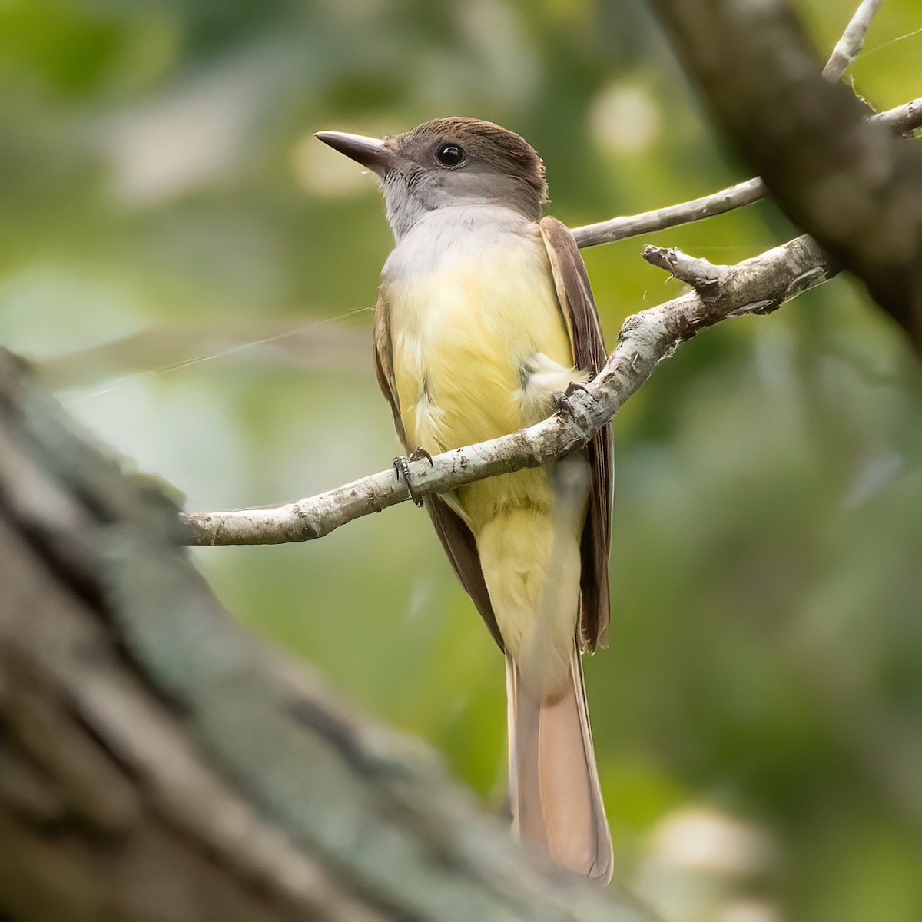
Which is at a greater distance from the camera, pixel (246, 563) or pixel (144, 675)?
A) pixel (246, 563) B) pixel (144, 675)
A
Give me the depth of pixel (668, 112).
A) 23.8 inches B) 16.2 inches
B
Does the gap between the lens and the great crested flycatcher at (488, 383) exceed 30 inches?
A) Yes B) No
B
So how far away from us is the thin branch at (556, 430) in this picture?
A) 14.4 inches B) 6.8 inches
A
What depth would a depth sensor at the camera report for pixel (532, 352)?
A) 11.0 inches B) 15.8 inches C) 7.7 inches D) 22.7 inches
B
